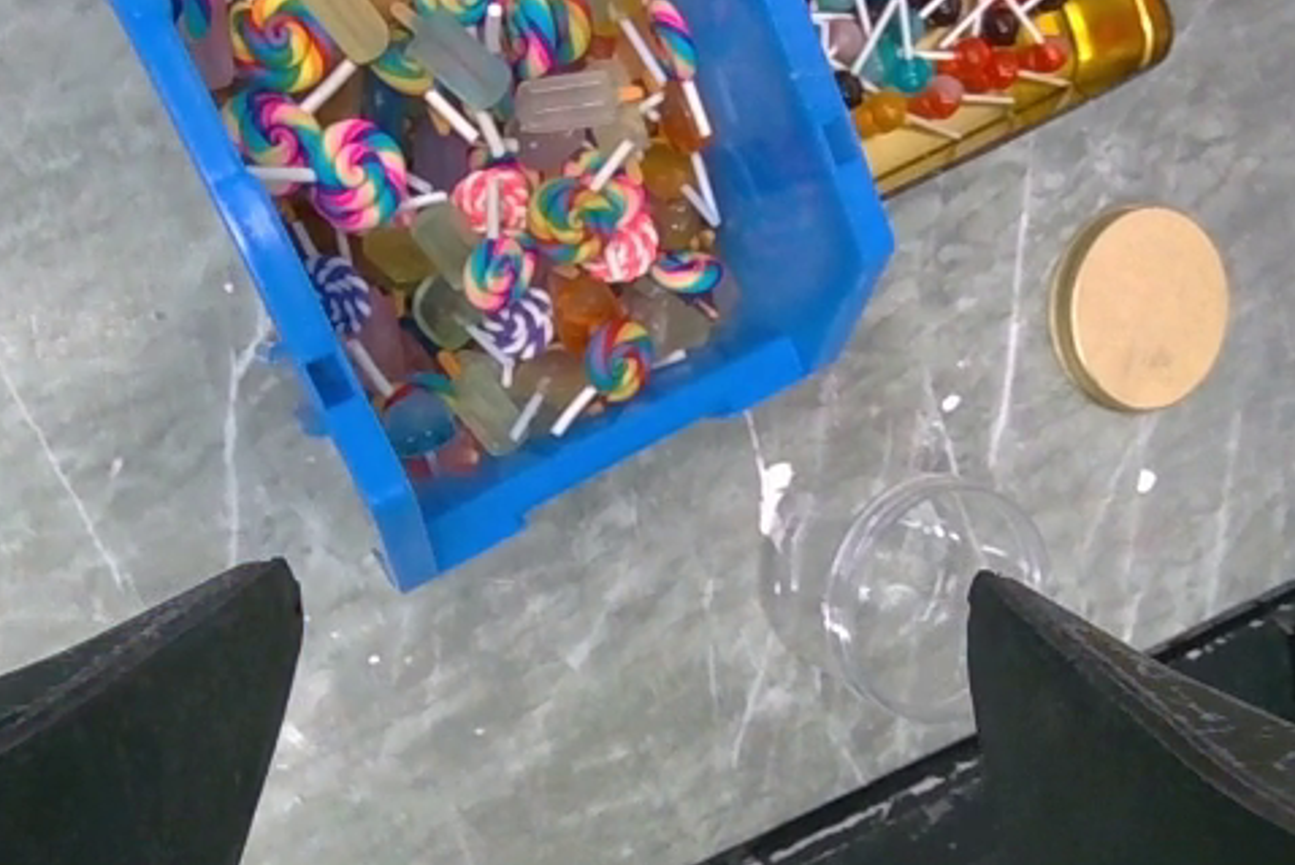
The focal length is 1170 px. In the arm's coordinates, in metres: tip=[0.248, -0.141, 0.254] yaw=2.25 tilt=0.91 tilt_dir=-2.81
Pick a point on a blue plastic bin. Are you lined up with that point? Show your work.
Blue plastic bin: at (808, 234)
Going straight down, the gripper lands at: (419, 501)
Gap right in the image ≈ 0.110 m
Gap up in the image ≈ 0.071 m
Image right, in the arm's axes = (cos(yaw), sin(yaw)) = (cos(2.25), sin(2.25)) = (-0.628, 0.778)
Image up, in the arm's axes = (-sin(yaw), cos(yaw)) = (-0.778, -0.628)
Move = gap right · image right + gap up · image up = 0.110 · (-0.628, 0.778) + 0.071 · (-0.778, -0.628) = (-0.124, 0.041) m
New position = tip + move = (0.248, -0.141) + (-0.124, 0.041) = (0.124, -0.100) m
Distance to move = √((-0.124)² + 0.041²) = 0.131 m
Lined up (within 0.02 m)? 0.131 ≥ 0.02, so no
